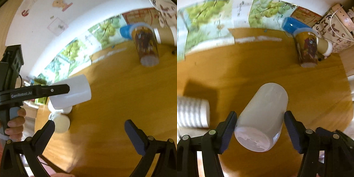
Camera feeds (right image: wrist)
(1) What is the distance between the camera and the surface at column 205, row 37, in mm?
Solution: It's about 218 millimeters away.
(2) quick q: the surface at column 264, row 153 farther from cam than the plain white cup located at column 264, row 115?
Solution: Yes.
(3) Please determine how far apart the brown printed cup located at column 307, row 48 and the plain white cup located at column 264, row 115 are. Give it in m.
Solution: That's roughly 0.242 meters.
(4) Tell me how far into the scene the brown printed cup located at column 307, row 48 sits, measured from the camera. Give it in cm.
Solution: I'd estimate 25.2 centimeters.
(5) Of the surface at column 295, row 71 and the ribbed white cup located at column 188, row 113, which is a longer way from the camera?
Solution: The surface at column 295, row 71 is farther.
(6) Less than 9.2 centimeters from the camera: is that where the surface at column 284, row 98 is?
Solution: No.
